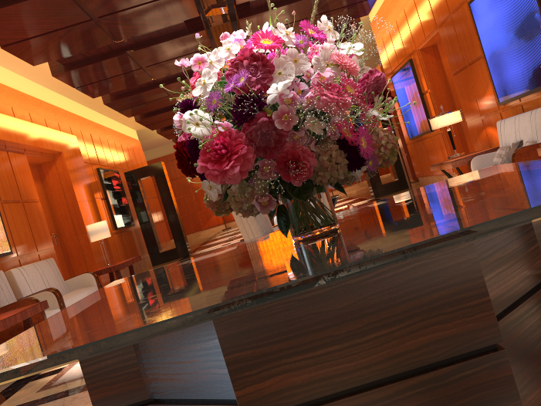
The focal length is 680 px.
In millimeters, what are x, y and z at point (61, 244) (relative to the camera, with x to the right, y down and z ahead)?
(-3816, 753, 12511)

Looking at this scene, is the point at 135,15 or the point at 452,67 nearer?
the point at 135,15

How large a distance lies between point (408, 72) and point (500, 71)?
15.3 ft

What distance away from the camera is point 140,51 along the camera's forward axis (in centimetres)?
935

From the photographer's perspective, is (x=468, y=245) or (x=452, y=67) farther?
(x=452, y=67)

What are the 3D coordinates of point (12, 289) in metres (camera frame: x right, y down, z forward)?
(-3.13, 1.05, 8.32)

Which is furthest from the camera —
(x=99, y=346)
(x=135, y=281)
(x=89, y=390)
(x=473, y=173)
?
(x=473, y=173)

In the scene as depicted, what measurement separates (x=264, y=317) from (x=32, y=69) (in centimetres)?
1165

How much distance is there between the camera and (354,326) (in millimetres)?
1303

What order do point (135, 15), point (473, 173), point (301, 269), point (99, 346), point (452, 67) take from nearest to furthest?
point (99, 346) < point (301, 269) < point (473, 173) < point (135, 15) < point (452, 67)

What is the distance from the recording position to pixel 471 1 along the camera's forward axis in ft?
29.6

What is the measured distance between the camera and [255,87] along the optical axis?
67.7 inches

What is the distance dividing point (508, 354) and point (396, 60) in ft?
43.9

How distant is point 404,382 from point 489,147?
31.2ft

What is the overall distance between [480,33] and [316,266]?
861 centimetres

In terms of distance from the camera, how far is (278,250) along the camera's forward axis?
6.02ft

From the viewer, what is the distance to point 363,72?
6.43 feet

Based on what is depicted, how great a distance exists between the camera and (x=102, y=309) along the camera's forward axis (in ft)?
5.51

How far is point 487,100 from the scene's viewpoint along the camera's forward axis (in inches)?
383

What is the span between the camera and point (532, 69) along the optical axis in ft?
25.8

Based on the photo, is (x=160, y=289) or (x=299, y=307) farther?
(x=160, y=289)

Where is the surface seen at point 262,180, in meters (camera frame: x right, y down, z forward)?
(-0.02, -0.06, 1.87)

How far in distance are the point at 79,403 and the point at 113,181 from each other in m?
12.5
